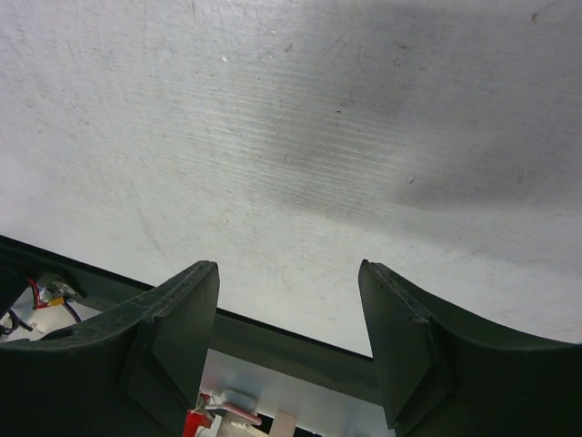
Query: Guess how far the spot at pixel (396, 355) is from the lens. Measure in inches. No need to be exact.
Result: 4 inches.
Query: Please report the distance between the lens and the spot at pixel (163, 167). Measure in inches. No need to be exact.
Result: 8 inches.
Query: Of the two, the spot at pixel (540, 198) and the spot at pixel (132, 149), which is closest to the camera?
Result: The spot at pixel (540, 198).
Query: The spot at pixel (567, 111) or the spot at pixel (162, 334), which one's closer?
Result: The spot at pixel (162, 334).
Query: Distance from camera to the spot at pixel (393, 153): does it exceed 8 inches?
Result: No.
